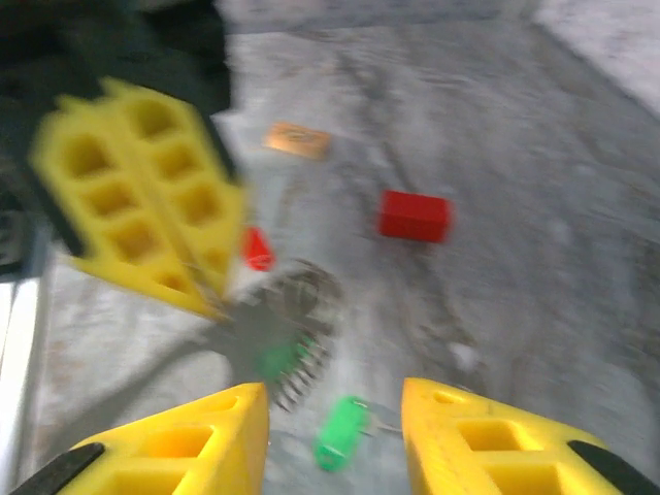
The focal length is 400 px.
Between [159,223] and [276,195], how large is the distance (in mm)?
282

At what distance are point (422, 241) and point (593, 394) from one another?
0.569 ft

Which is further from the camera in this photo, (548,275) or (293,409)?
(548,275)

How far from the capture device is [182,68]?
0.357 feet

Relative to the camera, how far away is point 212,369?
279mm

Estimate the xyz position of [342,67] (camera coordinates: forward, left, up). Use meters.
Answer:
(0.542, -0.015, 0.244)

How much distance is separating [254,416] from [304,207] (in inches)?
12.10

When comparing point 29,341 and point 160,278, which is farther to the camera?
point 29,341

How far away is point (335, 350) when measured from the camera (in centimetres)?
29.6

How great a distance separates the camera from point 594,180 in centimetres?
44.0

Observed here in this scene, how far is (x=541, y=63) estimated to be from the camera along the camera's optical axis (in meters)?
0.60

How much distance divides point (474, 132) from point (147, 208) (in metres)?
0.45

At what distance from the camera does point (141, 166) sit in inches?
4.14

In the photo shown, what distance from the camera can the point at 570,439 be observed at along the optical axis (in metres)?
0.06

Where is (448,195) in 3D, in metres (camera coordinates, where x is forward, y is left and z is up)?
(0.406, -0.118, 0.053)

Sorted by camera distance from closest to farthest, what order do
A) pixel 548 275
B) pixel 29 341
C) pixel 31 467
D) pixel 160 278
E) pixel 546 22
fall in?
pixel 160 278
pixel 31 467
pixel 29 341
pixel 548 275
pixel 546 22

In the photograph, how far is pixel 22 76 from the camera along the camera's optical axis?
100mm

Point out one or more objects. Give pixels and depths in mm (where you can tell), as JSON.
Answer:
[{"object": "small red key", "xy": [255, 251], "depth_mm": 336}, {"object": "green key", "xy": [340, 432], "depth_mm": 257}, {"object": "blurred grey keyring", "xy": [264, 331]}]
